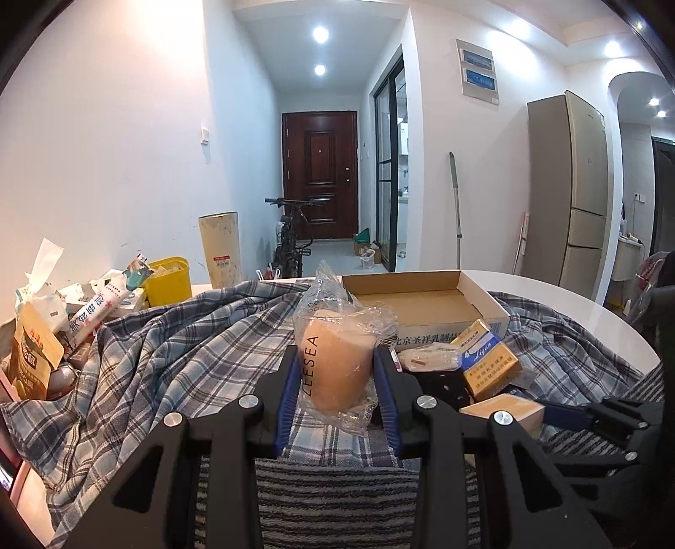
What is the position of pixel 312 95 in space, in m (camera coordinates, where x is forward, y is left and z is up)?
(3.325, 0.387, 3.021)

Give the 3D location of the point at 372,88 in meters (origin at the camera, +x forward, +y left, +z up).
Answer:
(2.510, -0.436, 2.435)

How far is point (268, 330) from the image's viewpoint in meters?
0.376

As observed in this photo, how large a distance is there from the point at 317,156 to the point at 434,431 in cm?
429.0

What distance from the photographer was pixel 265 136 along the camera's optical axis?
248.4 cm

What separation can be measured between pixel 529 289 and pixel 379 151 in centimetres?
284.8

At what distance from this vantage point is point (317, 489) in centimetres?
12.6

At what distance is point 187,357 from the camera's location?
277 mm

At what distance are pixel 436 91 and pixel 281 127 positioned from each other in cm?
305.5

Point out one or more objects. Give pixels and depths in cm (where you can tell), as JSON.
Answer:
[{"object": "tall paper tube", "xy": [220, 249], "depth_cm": 45.9}, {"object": "round white table", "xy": [591, 321]}, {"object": "plaid shirt", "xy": [177, 359], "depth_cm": 26.9}, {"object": "clear plastic bag", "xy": [333, 376]}, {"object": "yellow tub", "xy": [169, 279], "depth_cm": 39.1}]

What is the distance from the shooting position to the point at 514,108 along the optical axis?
1246 millimetres

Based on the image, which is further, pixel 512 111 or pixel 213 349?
pixel 512 111

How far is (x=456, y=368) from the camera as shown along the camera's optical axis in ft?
0.742

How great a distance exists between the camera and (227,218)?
1.474ft

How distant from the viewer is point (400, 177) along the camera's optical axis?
8.024 feet

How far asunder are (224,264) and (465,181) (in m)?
1.591

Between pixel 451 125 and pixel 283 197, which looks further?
pixel 283 197

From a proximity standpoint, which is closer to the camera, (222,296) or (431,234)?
(222,296)
